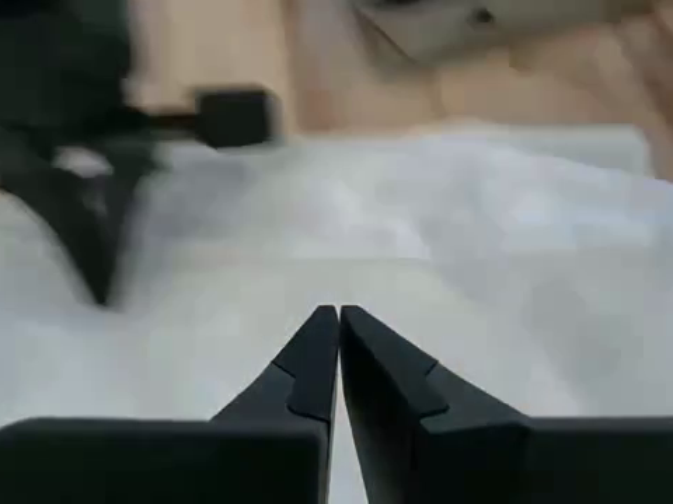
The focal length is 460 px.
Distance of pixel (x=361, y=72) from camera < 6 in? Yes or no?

No.

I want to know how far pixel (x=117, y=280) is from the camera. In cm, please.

About 21.9 cm.

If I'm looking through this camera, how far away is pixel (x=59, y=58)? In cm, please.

About 14.8 cm.

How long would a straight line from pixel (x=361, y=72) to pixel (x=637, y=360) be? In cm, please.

About 23.8 cm.

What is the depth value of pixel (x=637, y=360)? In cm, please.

About 21.4 cm.

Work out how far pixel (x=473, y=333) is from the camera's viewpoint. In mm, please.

About 231 mm.

